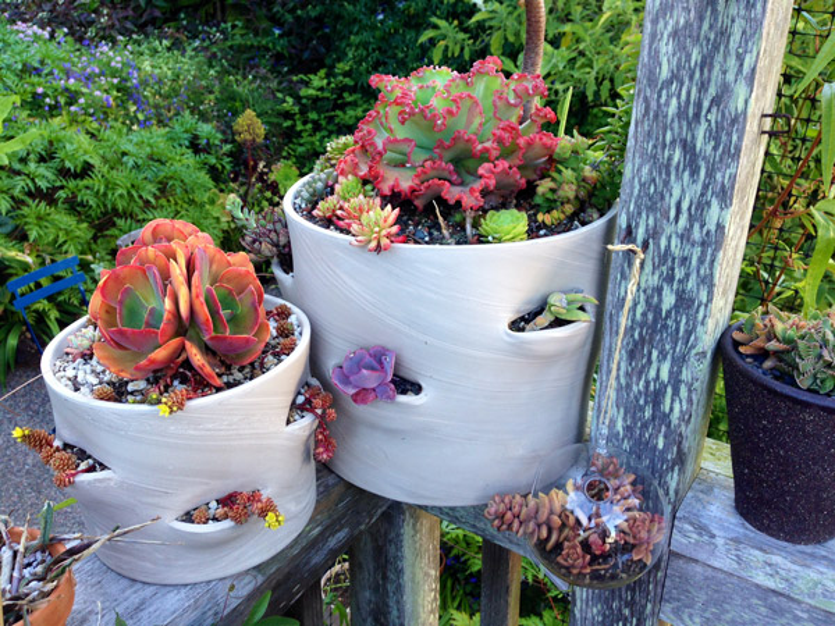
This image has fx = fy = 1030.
**Question:** Roughly how long would you say the twine on post near (618, 341) is? Roughly is fine.
**Answer:** About 6 inches.

**Question:** Roughly how long would you say the potted succulent in black pot near (784, 423) is? Roughly is fine.
**Answer:** About 7 inches.

**Question:** how wide the large white ceramic planter near (450, 355) is? Roughly is fine.
**Answer:** About 11 inches.

**Question:** How far should the jaws open to grab the pink succulent rosette near (366, 376)? Roughly is fine.
**Answer:** About 2 inches.

